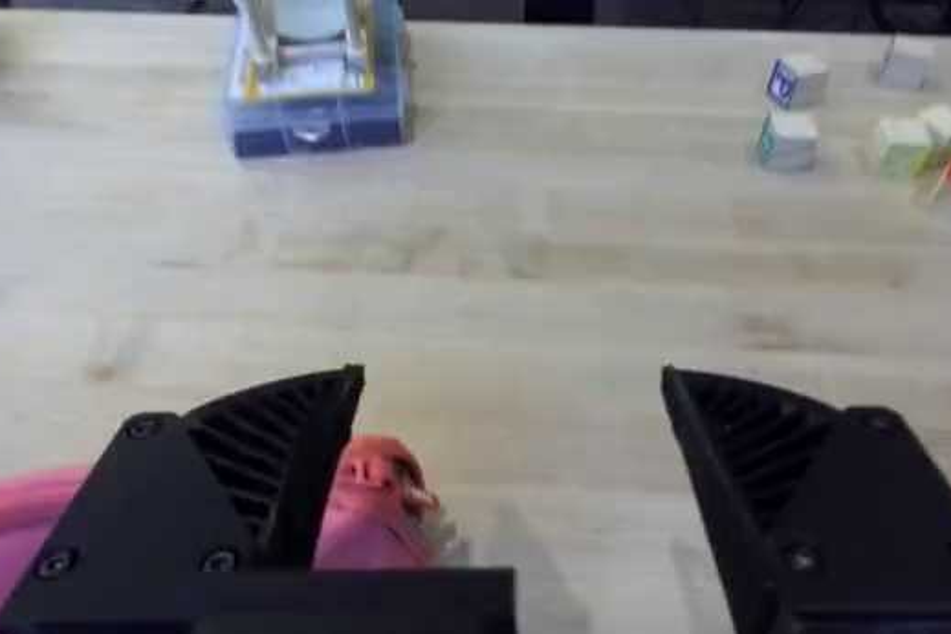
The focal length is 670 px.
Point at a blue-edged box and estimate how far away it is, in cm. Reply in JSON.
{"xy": [328, 107], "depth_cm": 47.7}
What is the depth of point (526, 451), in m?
0.350
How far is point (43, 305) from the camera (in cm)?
41.1
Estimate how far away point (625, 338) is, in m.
0.394
